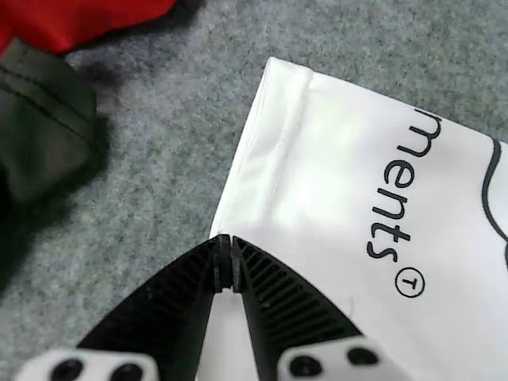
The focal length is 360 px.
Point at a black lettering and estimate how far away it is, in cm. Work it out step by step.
Position in the image: (405, 166)
Opposite edges: (399, 160), (399, 187)
Size in pixels = 187 - 160 = 27 px
True size ≈ 1.1 cm
Depth = focal length × true size / size in pixels = 360 × 1.1 / 27 = 14.7 cm
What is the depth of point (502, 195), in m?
0.146
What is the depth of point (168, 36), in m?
0.153
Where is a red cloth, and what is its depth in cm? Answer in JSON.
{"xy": [53, 25], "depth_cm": 13.8}
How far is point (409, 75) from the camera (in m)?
0.158
